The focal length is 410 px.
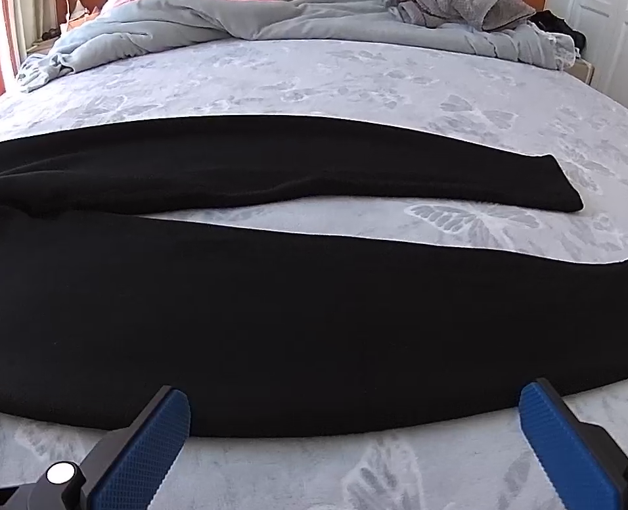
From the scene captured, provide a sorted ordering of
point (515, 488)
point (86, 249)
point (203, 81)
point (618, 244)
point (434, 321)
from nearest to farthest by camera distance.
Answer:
point (515, 488)
point (434, 321)
point (86, 249)
point (618, 244)
point (203, 81)

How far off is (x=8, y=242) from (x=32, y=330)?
0.121 m

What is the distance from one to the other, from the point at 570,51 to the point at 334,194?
3.991ft

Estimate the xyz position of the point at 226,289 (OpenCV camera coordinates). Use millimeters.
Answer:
(-58, 23, 264)

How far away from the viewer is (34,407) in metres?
0.185

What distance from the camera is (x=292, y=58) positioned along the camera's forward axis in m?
0.796

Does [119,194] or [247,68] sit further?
[247,68]

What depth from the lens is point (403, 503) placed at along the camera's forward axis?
0.542ft

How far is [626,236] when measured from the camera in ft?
1.124

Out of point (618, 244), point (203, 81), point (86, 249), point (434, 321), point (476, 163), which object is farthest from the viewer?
point (203, 81)

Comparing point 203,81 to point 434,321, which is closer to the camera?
point 434,321

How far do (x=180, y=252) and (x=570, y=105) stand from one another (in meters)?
0.868

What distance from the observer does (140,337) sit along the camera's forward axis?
0.230 m

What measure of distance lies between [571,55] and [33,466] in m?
1.545

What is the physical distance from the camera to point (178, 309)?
24.9 cm

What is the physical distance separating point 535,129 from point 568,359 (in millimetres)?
480

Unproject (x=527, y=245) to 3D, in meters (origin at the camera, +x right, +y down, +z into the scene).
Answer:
(0.188, -0.009, 0.321)

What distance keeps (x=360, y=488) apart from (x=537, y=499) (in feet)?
0.311

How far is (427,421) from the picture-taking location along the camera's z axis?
0.653 ft

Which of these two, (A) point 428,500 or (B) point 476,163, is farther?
(B) point 476,163

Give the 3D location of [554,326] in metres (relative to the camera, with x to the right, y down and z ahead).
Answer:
(0.166, 0.049, 0.240)

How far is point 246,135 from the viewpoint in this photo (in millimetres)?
438

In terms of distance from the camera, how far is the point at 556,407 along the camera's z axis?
8.8 centimetres
